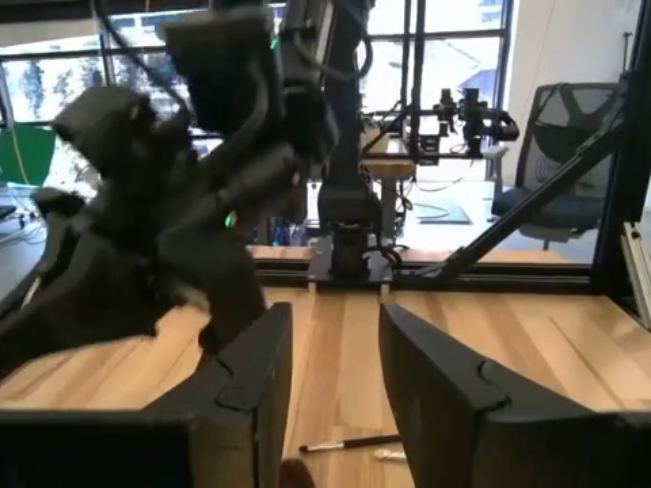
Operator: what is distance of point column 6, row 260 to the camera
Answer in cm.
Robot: 305
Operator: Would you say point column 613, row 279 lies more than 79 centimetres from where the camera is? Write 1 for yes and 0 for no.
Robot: 0
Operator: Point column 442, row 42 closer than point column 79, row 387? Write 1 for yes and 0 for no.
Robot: 0
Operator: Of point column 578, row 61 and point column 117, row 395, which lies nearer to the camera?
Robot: point column 117, row 395
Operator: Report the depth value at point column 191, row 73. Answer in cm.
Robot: 23
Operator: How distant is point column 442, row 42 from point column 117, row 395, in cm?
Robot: 388
